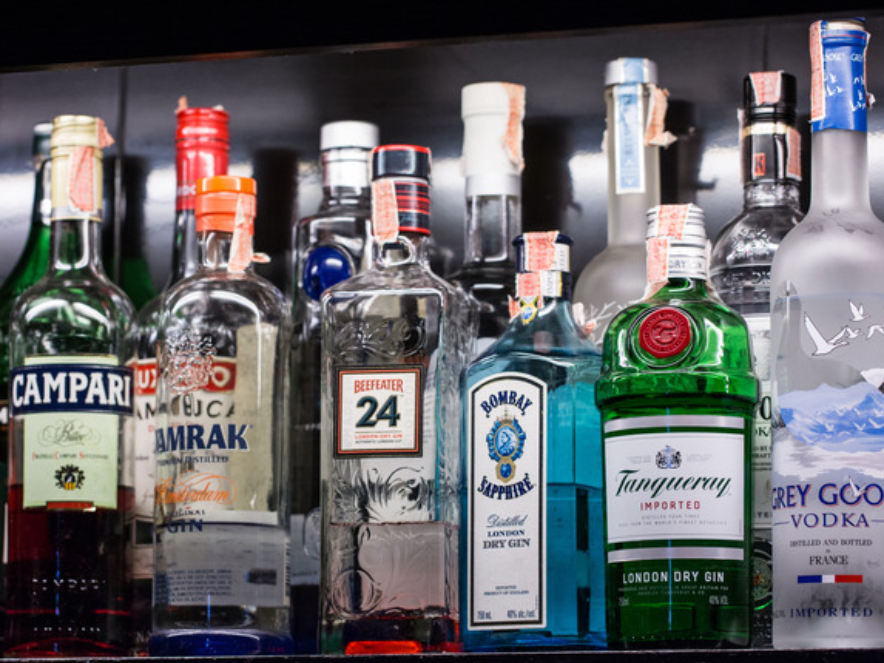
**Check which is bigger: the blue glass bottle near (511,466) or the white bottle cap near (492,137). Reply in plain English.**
The bigger one is the blue glass bottle.

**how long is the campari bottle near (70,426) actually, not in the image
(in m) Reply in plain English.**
Looks like 0.30 m.

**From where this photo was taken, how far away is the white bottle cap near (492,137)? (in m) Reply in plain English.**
It's roughly 1.55 m from the lens.

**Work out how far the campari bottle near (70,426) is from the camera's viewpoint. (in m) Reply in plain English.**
1.47 m or so.

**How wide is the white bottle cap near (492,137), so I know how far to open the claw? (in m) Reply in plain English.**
Something like 0.03 m.

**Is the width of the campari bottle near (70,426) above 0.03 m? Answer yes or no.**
Yes

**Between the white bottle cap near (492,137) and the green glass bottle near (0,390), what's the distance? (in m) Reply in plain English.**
I get 0.34 m.

